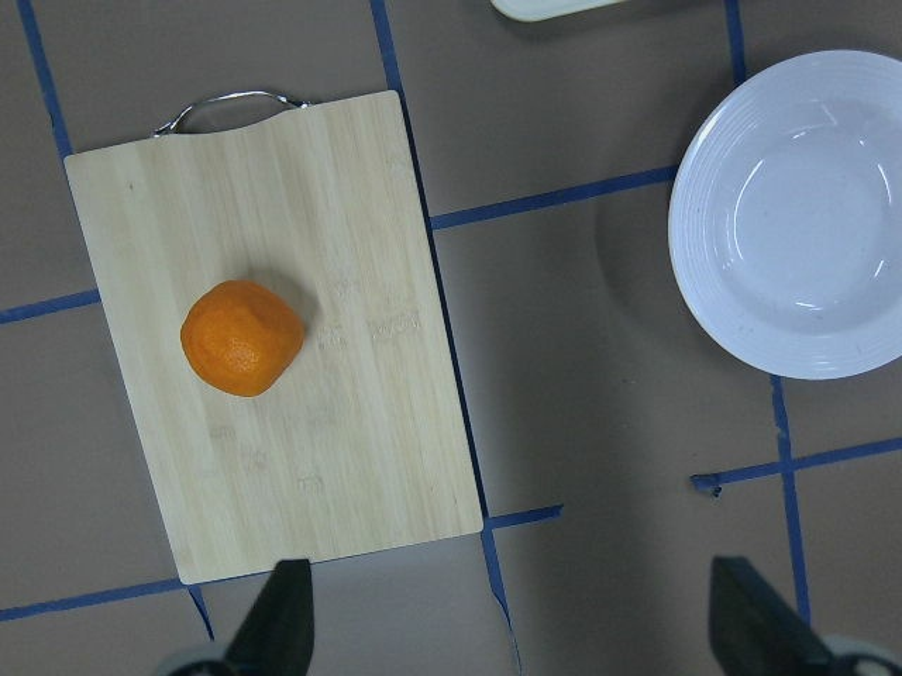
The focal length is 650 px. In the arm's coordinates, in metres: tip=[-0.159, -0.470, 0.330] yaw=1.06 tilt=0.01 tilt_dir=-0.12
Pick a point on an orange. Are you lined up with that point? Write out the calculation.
Orange: at (243, 334)
Going straight down, the gripper lands at: (471, 360)
Offset right in the picture ≈ -0.148 m
Offset up in the picture ≈ 0.032 m
Picture right, in the arm's axes = (cos(yaw), sin(yaw)) = (cos(1.06), sin(1.06)) = (0.489, 0.872)
Picture up, in the arm's axes = (-sin(yaw), cos(yaw)) = (-0.872, 0.489)
Move = offset right × picture right + offset up × picture up = -0.148 × (0.489, 0.872) + 0.032 × (-0.872, 0.489) = (-0.100, -0.113) m
Target = tip + move = (-0.159, -0.470) + (-0.100, -0.113) = (-0.259, -0.583) m
Length of the move = √((-0.100)² + (-0.113)²) = 0.151 m
Lined up (within 0.02 m)? 0.151 ≥ 0.02, so no
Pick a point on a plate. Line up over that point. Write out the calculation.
Plate: at (787, 217)
Going straight down, the gripper lands at: (471, 360)
Offset right in the picture ≈ 0.231 m
Offset up in the picture ≈ 0.101 m
Picture right, in the arm's axes = (cos(yaw), sin(yaw)) = (cos(1.06), sin(1.06)) = (0.489, 0.872)
Picture up, in the arm's axes = (-sin(yaw), cos(yaw)) = (-0.872, 0.489)
Move = offset right × picture right + offset up × picture up = 0.231 × (0.489, 0.872) + 0.101 × (-0.872, 0.489) = (0.025, 0.251) m
Target = tip + move = (-0.159, -0.470) + (0.025, 0.251) = (-0.134, -0.219) m
Length of the move = √(0.025² + 0.251²) = 0.252 m
Already lined up (within 0.02 m)? 0.252 ≥ 0.02, so no
